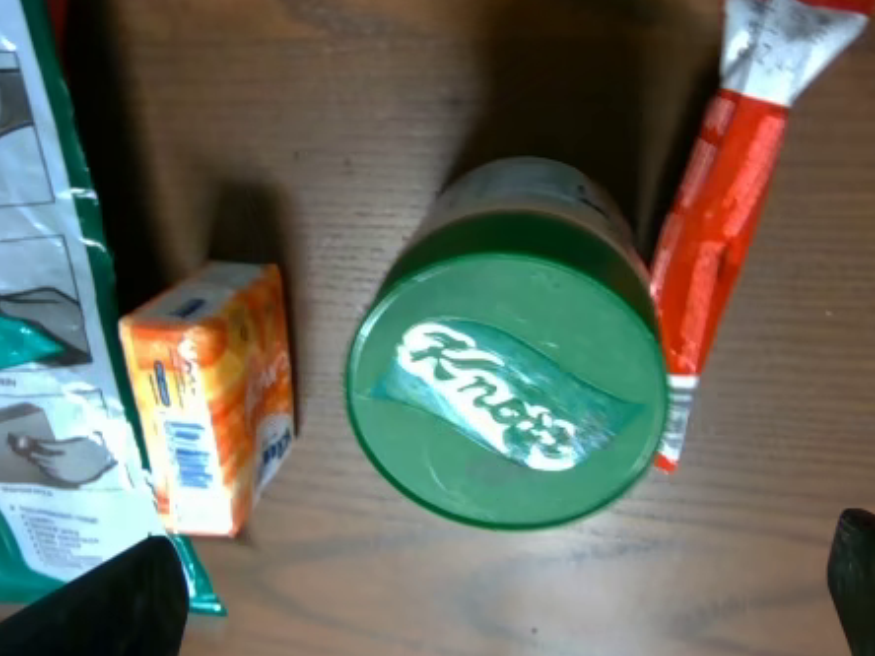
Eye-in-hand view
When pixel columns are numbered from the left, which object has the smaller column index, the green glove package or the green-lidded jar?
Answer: The green glove package
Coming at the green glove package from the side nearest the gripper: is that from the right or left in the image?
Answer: Right
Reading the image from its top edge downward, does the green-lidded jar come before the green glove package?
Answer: Yes
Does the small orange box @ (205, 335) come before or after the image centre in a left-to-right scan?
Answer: Before
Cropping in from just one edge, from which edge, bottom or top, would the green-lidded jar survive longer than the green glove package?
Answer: Bottom
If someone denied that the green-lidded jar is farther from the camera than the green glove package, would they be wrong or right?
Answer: Right
